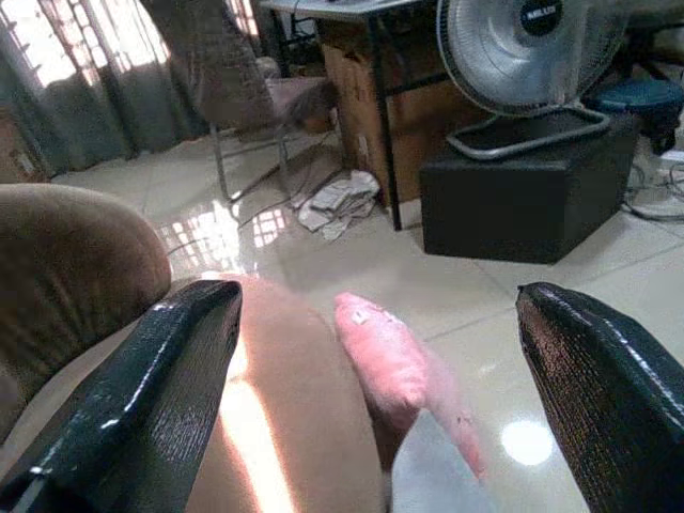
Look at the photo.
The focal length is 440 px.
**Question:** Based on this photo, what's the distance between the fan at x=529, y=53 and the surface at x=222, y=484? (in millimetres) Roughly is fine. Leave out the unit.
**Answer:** 1080

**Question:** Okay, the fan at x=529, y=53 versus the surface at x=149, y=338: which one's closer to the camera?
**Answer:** surface at x=149, y=338

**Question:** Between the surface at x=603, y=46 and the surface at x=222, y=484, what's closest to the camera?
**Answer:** surface at x=222, y=484

